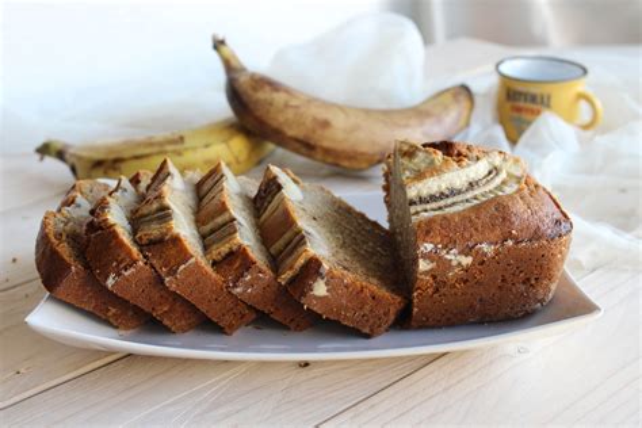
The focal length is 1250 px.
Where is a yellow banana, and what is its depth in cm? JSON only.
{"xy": [163, 146], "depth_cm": 93.6}
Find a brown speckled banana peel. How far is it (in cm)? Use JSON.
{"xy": [337, 121], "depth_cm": 94.8}
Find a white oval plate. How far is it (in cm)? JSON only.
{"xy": [310, 339], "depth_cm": 71.4}
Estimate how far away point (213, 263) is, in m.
0.704
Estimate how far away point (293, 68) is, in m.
1.088
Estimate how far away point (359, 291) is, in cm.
70.2
